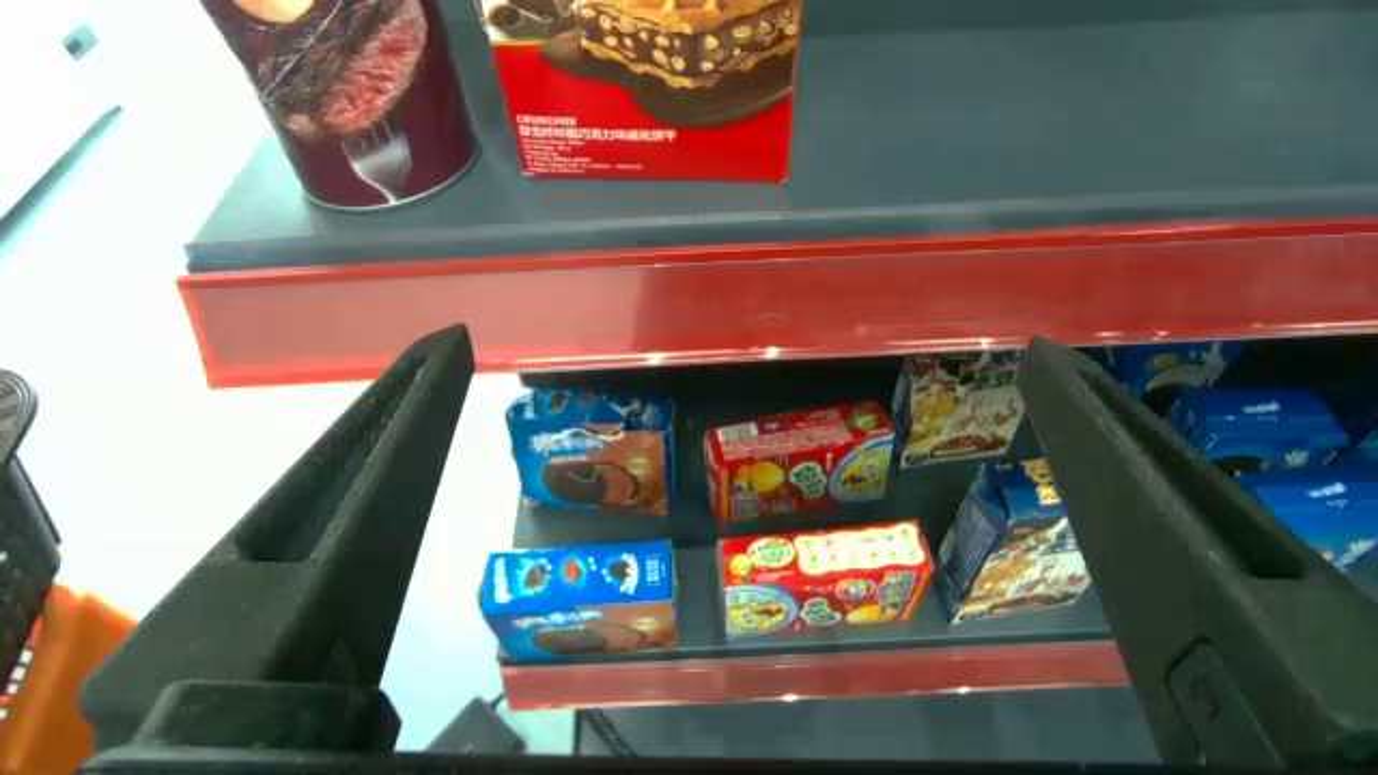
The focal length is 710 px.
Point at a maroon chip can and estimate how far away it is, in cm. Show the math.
Location: (347, 57)
Edge pixels: (268, 111), (451, 61)
Size in pixels = √((451 - 268)² + (111 - 61)²) = 190 px
Real size ≈ 6.0 cm
Depth = focal length × real size / size in pixels = 710 × 6.0 / 190 = 22.4 cm
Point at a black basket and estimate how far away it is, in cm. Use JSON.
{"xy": [39, 552], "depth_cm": 30.5}
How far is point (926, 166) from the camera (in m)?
0.25
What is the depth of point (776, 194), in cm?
24.4
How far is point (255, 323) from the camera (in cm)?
23.7
